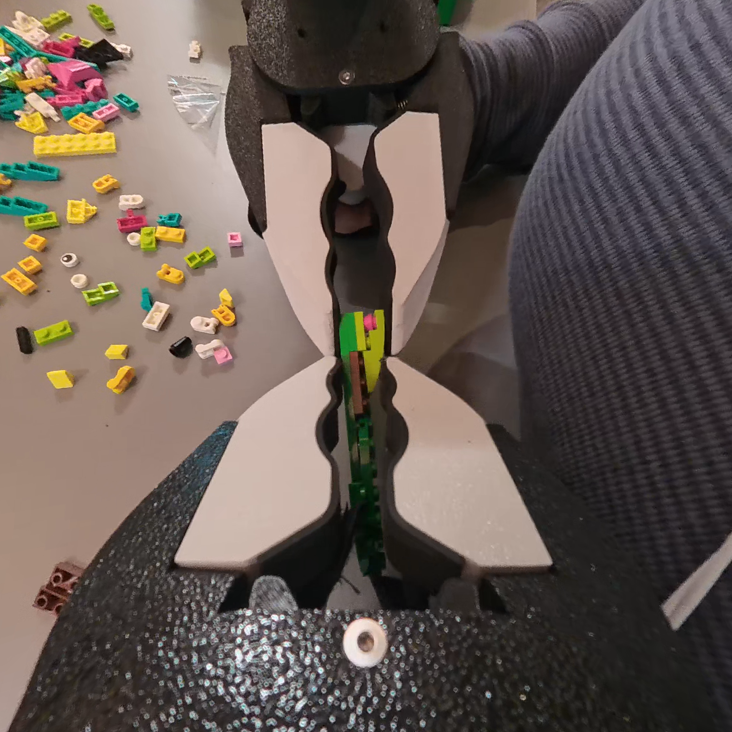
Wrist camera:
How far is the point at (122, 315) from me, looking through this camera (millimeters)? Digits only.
205
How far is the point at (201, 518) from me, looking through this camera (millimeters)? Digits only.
68
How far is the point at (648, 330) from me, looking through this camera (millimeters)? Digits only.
110
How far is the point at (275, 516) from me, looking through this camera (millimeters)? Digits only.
69
